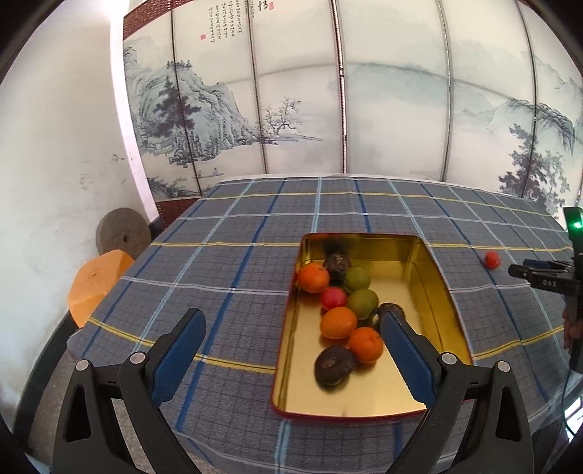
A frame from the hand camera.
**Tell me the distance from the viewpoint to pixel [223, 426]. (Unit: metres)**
Approx. 0.153 metres.

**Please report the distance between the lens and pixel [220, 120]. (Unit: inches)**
Approx. 42.9 inches.

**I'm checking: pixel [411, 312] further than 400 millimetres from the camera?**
No.

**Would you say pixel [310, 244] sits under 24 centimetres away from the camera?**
No.

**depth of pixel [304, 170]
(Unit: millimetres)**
Approx. 1093 millimetres.

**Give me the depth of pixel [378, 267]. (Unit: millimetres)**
Approx. 311 millimetres.

